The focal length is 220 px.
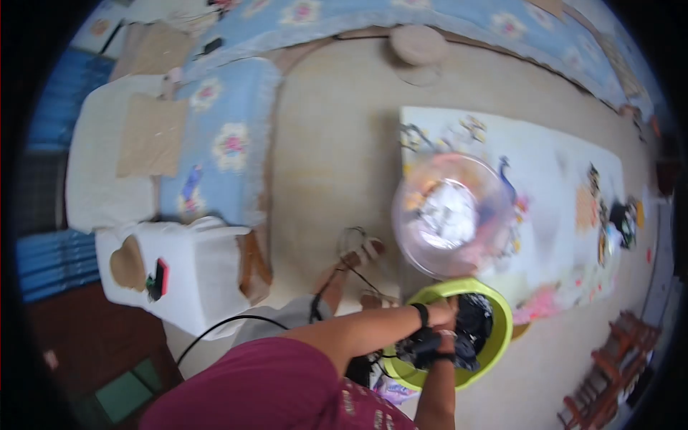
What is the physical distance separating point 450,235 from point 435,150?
272mm

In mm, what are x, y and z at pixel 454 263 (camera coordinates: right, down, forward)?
(302, 110, 598)

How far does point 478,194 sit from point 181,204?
1.218 m

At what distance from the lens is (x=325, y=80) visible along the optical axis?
3.284 feet

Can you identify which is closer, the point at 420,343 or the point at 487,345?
the point at 420,343

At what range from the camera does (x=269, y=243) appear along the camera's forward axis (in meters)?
1.194

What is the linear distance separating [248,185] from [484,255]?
3.001 feet

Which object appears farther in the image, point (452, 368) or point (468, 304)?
point (468, 304)

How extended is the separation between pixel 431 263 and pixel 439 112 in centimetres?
48.8

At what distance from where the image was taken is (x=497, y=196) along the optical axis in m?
0.620

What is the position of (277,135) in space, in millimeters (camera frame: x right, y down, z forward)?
(-416, -502, 1092)

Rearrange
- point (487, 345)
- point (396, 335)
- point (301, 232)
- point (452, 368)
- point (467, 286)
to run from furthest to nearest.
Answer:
point (301, 232) > point (487, 345) > point (467, 286) > point (452, 368) > point (396, 335)

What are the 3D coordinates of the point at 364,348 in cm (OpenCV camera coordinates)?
(1.7, 17.2, 27.6)

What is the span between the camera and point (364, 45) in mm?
953

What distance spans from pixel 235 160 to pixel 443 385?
99.9cm

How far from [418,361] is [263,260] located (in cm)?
94.0

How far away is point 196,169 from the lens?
77.2cm

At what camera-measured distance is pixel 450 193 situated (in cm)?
59.9

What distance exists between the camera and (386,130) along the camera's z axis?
3.294ft

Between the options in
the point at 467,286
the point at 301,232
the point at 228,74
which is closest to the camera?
the point at 467,286

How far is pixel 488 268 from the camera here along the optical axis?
0.643 meters

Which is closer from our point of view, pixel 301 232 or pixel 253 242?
pixel 253 242

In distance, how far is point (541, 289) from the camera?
622 mm
